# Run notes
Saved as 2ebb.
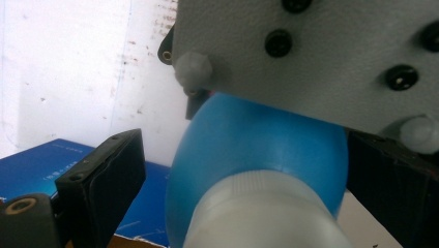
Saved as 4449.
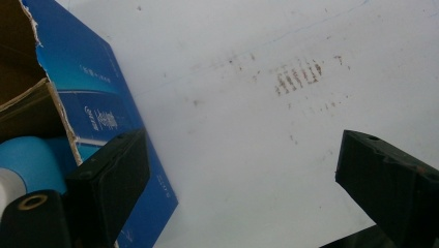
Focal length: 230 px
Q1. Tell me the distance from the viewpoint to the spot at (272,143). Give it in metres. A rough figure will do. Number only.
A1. 0.32

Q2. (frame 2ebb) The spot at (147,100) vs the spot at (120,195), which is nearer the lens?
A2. spot at (120,195)

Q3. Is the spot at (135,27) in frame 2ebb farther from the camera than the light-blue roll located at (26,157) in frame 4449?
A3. yes

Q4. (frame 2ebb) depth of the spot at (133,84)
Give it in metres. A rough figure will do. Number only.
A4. 0.35

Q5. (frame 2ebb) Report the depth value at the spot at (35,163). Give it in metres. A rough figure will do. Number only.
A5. 0.29

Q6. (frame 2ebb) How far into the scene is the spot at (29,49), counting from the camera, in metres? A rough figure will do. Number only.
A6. 0.34

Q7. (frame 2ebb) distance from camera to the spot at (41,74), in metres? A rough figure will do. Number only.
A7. 0.35

